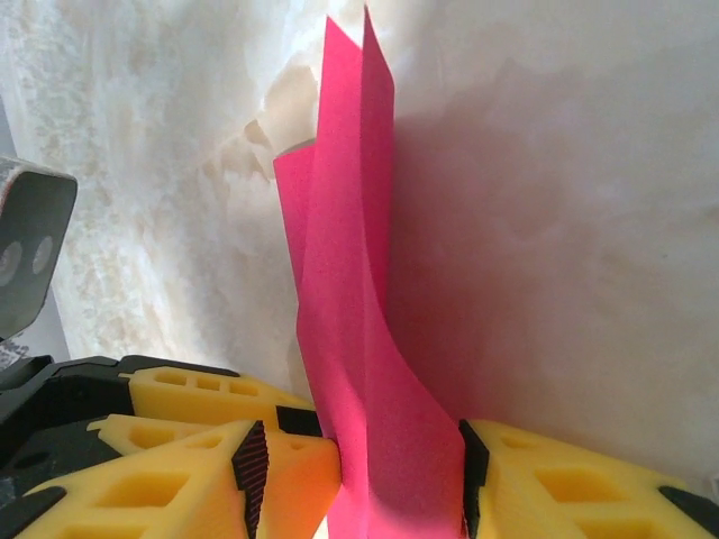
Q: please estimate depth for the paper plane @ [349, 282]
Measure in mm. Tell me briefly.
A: The z-distance from the camera to the paper plane @ [349, 282] is 107 millimetres.
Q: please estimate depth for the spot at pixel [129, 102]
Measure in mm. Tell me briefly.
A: The z-distance from the camera to the spot at pixel [129, 102] is 213 millimetres.
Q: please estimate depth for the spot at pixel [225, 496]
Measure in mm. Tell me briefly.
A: The z-distance from the camera to the spot at pixel [225, 496] is 72 millimetres.
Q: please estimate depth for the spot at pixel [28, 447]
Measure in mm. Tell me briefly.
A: The z-distance from the camera to the spot at pixel [28, 447] is 99 millimetres.
